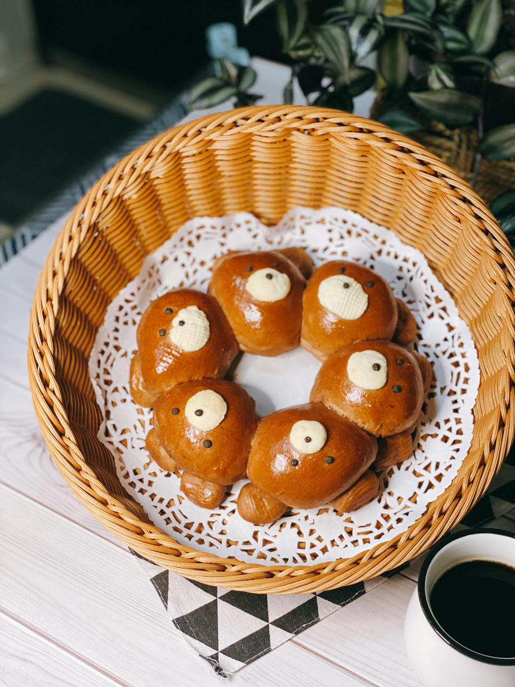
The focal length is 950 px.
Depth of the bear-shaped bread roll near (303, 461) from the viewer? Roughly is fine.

54 cm

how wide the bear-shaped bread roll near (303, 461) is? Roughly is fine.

8 cm

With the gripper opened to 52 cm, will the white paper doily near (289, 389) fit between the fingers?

yes

